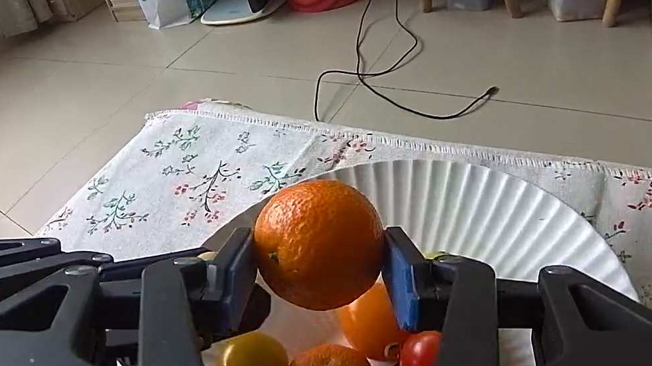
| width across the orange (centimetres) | 3.3 |
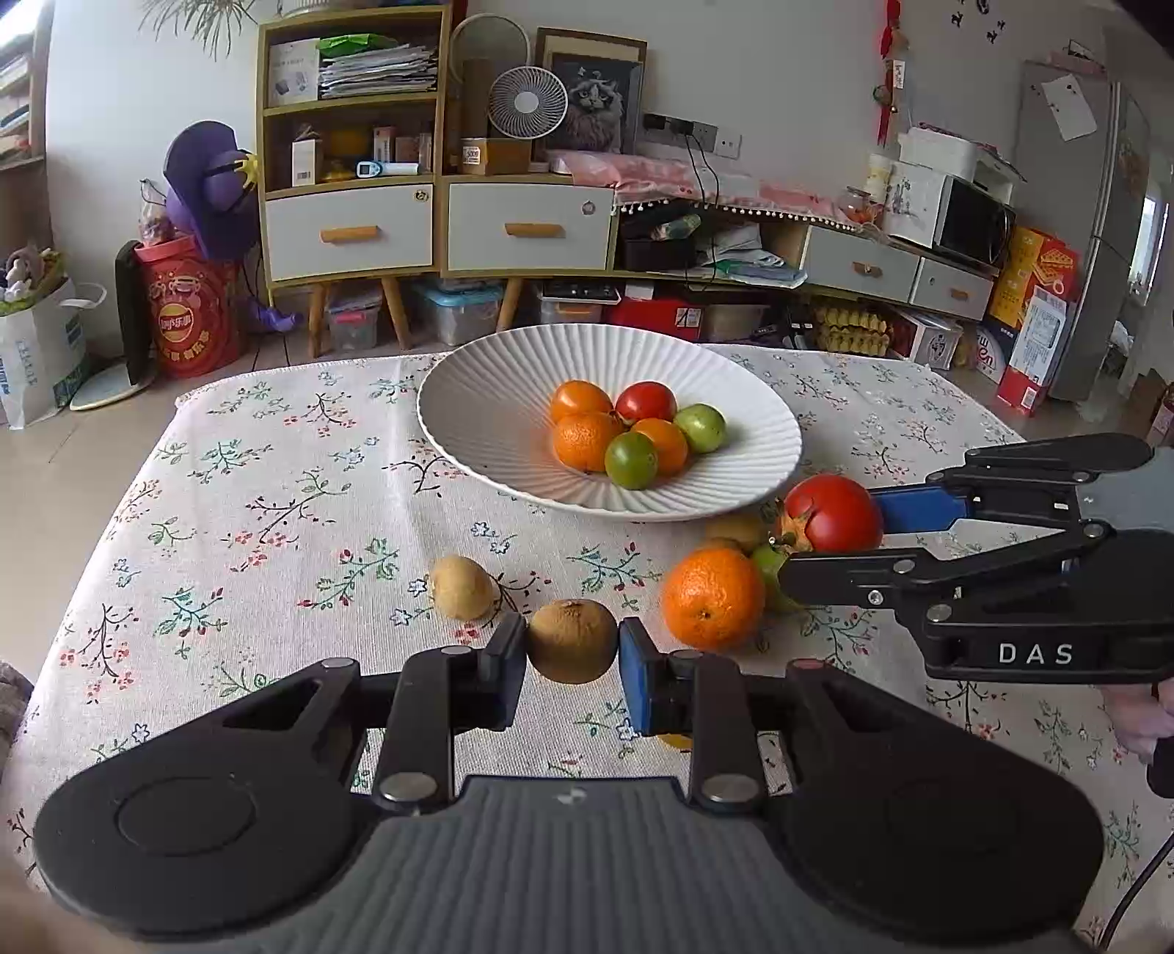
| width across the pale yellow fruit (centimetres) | 2.8 |
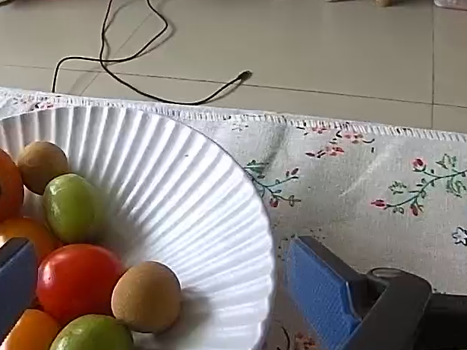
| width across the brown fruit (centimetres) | 2.6 |
